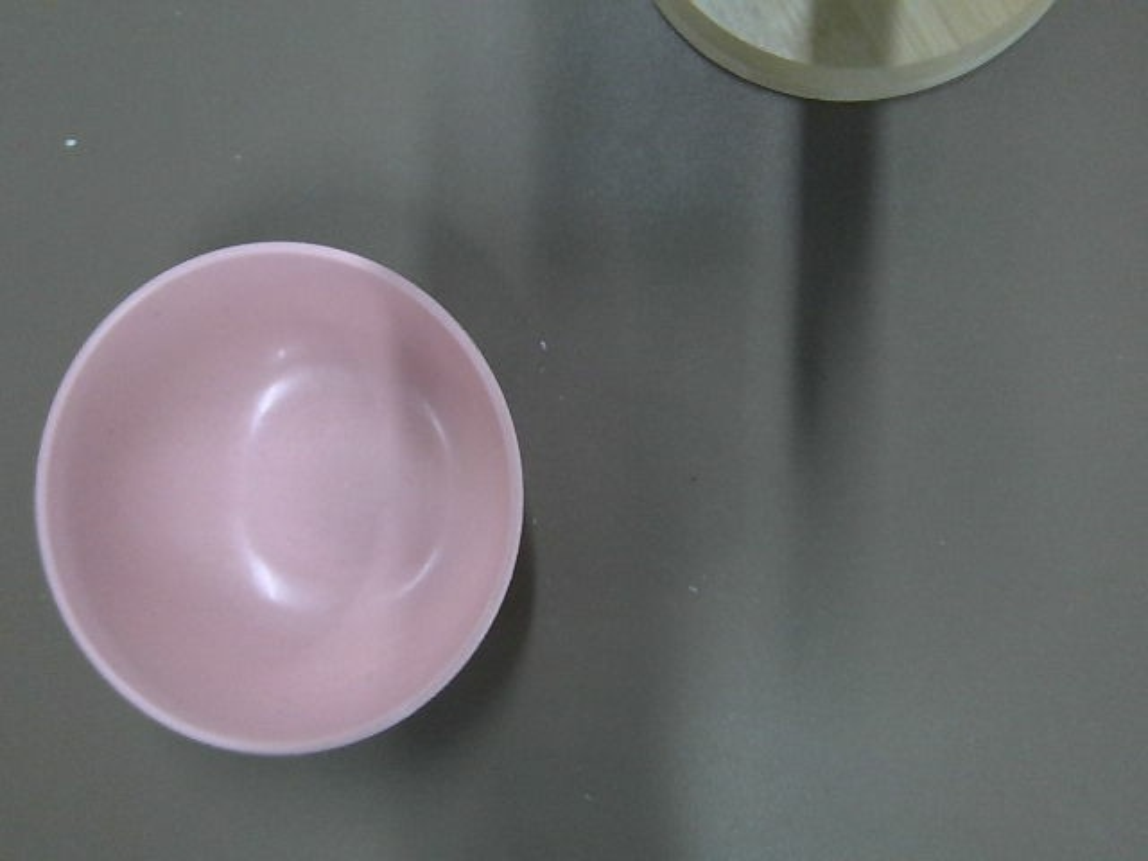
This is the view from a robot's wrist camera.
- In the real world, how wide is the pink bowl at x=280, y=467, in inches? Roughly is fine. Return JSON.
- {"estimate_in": 5}
